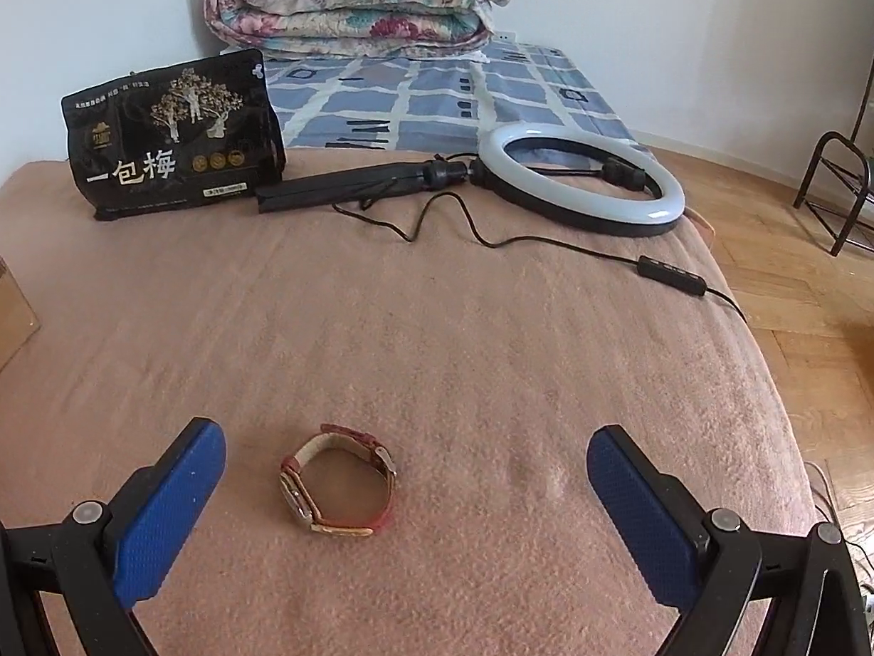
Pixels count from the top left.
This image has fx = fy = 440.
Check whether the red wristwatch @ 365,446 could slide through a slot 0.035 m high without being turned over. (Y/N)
Y.
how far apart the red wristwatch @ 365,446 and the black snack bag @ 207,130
The vector from the red wristwatch @ 365,446 to the black snack bag @ 207,130 has a length of 0.340 m.
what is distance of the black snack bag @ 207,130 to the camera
From the lens, the black snack bag @ 207,130 is about 0.383 m away.
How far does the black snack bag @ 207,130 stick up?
The black snack bag @ 207,130 stands 0.141 m high.
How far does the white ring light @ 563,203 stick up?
As it sits, the white ring light @ 563,203 is 0.032 m tall.
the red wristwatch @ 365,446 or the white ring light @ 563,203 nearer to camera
For the red wristwatch @ 365,446 versus the white ring light @ 563,203, closer to the camera is the red wristwatch.
